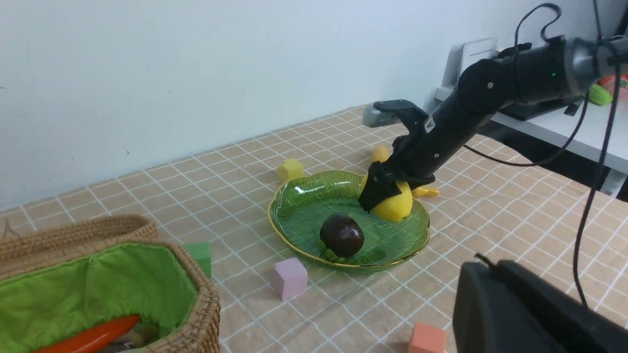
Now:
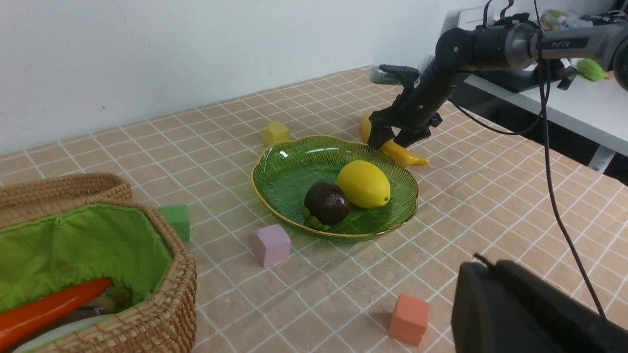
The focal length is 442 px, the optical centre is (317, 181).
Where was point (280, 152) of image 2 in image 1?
[295, 187]
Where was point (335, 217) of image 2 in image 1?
[350, 249]
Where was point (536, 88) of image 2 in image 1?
[544, 116]
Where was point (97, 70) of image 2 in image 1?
[122, 118]
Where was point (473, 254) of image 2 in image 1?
hidden
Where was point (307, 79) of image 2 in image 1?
[318, 117]
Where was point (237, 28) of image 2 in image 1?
[251, 74]
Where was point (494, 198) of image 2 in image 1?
[505, 226]
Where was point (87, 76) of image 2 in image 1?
[113, 125]
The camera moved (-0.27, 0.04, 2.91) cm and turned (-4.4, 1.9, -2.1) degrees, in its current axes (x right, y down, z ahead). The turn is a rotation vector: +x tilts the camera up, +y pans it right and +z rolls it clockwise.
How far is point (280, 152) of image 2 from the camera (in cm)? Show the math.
Match in image 1: (295, 187)
Lens distortion: small
Without the rotation = (295, 187) rotated by (4.4, -1.9, 2.1) degrees = (281, 152)
Shift in x = 281 − 280 = 1 px, too small to triangulate
Depth ≈ 71.2 cm
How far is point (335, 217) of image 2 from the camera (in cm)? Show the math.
Match in image 1: (350, 249)
Lens distortion: small
Without the rotation = (350, 249) rotated by (4.4, -1.9, 2.1) degrees = (333, 215)
Shift in x = 333 − 335 = -2 px, too small to triangulate
Depth ≈ 59.8 cm
